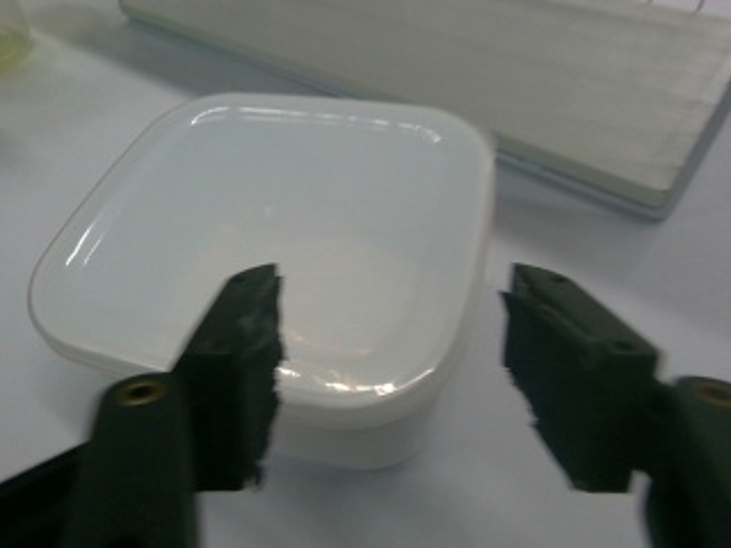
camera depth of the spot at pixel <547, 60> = 26.9cm
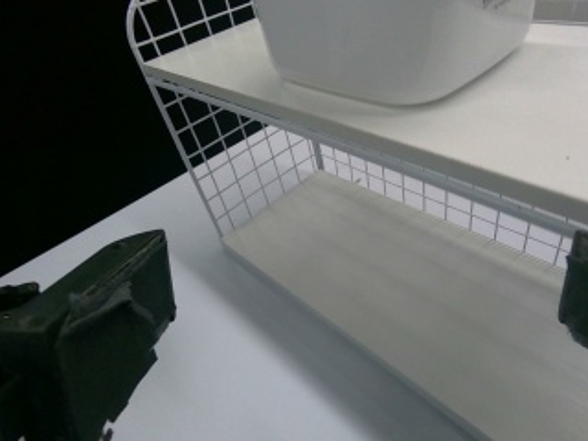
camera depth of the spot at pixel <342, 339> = 32.4cm
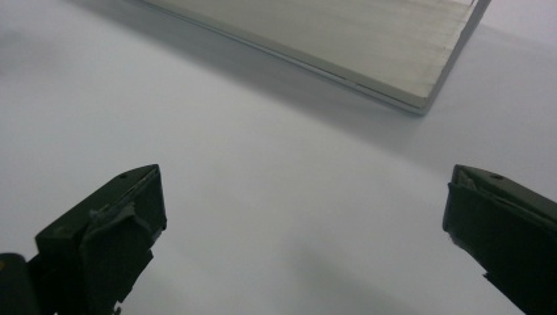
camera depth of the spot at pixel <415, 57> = 22.8cm
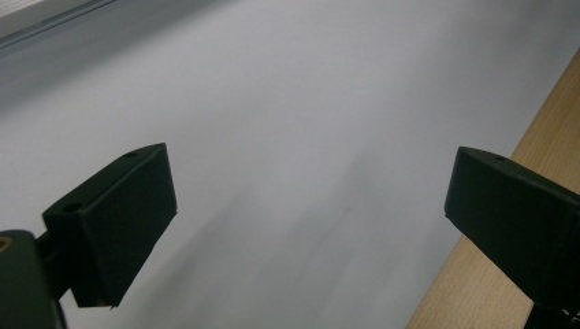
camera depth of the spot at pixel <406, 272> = 12.3cm
